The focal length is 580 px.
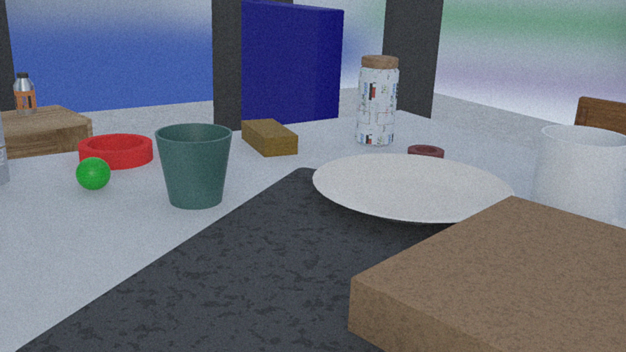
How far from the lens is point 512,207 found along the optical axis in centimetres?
57.0

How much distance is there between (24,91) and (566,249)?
151.4 centimetres

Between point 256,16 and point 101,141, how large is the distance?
1273 mm

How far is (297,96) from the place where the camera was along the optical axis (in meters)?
1.861

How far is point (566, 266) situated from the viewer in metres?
0.454

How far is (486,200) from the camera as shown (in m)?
0.682

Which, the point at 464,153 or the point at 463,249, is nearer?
the point at 463,249

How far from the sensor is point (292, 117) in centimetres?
190.5

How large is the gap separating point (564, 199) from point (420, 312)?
0.915 ft

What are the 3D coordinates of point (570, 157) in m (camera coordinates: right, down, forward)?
(0.256, -0.018, 0.571)

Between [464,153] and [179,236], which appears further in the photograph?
[464,153]

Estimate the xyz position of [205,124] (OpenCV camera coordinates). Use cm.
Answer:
(-12.9, -6.1, 68.9)

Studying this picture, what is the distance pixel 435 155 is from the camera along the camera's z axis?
2.711 ft

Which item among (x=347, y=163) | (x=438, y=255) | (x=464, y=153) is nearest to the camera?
(x=438, y=255)

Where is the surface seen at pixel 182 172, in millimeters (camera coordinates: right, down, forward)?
(-143, -3, 628)

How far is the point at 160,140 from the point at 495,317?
15.65 inches

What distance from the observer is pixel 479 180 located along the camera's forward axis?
0.734m

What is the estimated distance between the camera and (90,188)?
683mm

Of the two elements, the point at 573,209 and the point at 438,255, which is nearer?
the point at 438,255

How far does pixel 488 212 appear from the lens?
0.553 m

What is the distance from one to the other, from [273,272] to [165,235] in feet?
0.441

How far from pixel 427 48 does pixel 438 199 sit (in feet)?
3.631

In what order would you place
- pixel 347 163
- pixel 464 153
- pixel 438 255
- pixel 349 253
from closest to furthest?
pixel 438 255 → pixel 349 253 → pixel 347 163 → pixel 464 153
